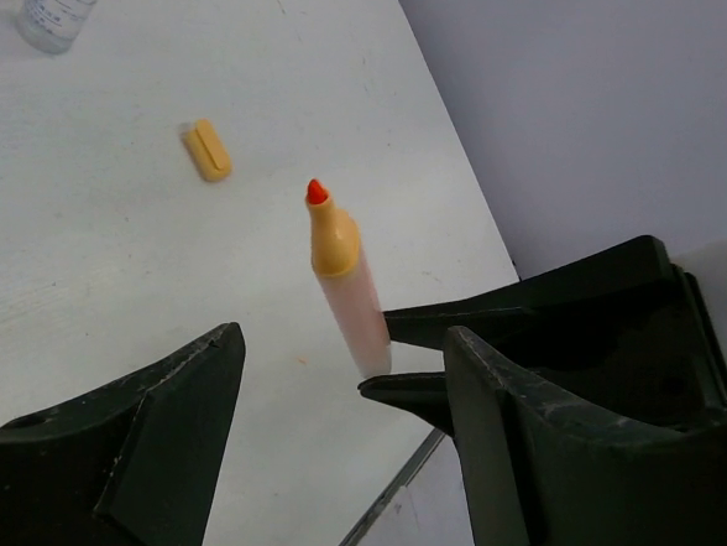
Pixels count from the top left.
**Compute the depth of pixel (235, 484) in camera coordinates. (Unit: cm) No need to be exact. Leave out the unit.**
33

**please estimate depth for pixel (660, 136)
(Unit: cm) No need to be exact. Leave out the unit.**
65

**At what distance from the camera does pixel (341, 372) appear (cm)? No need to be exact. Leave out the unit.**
43

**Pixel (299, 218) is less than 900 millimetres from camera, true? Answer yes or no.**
yes

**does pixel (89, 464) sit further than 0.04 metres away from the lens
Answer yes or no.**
yes

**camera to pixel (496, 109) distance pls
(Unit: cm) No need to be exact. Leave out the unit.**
75

